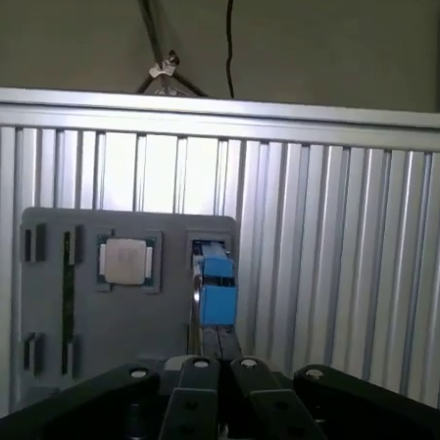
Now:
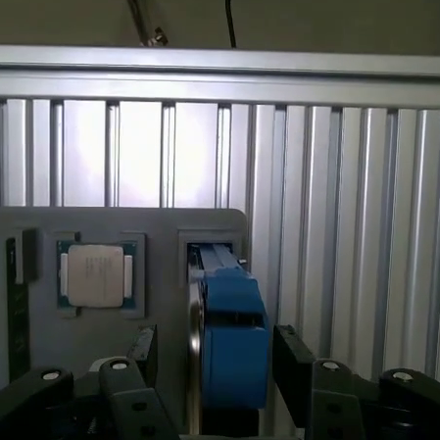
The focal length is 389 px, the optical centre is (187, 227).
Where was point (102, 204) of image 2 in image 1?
[131, 208]
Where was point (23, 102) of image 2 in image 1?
[75, 132]
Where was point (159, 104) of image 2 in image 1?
[175, 137]
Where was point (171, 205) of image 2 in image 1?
[182, 211]
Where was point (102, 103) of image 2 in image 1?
[133, 135]
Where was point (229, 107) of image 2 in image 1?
[227, 140]
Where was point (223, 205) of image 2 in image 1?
[220, 213]
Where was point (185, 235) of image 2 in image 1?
[191, 234]
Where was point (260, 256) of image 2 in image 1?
[245, 251]
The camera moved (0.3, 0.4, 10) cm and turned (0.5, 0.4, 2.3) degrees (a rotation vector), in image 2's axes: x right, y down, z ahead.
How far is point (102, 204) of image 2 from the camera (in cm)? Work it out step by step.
In image 1: (131, 208)
Lens distortion: small
Corrected for the turn = (131, 208) rotated by (-0.5, -0.4, -2.3) degrees = (128, 214)
Disparity in x = 128 − 102 = 26 px
Pixels from centre = 128 − 187 = -59 px
Depth = (focal length × move right − pixels from centre × move ahead) / disparity = (389 × 0.3 − (-59) × 10) / 26 = (116.7 − (-590)) / 26 = 706.7 / 26 = 27.2 cm
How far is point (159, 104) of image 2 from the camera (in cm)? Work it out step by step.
In image 1: (175, 137)
Lens distortion: small
Corrected for the turn = (175, 137) rotated by (-0.5, -0.4, -2.3) degrees = (169, 141)
Disparity in y = 141 − 104 = 37 px
Pixels from centre = 141 − 227 = -86 px
Depth = (focal length × move down − pixels from centre × move ahead) / disparity = (389 × 0.4 − (-86) × 10) / 37 = (155.6 − (-860)) / 37 = 1015.6 / 37 = 27.4 cm
